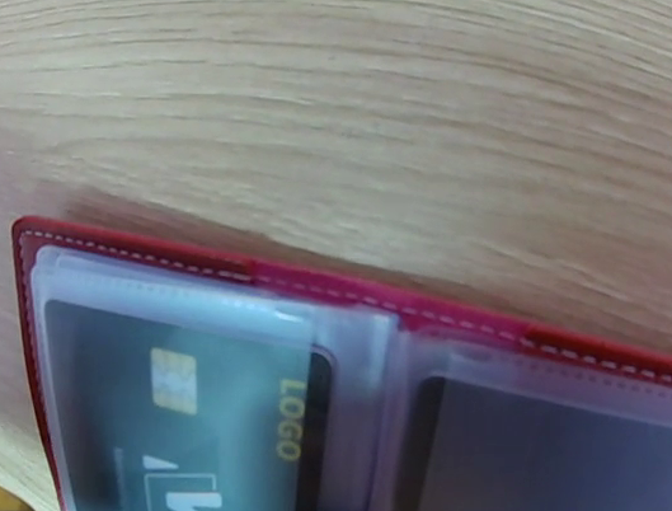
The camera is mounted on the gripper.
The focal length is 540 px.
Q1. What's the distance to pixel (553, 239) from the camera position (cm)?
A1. About 6.9 centimetres

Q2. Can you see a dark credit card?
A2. Yes

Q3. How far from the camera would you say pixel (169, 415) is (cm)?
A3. About 8.7 centimetres

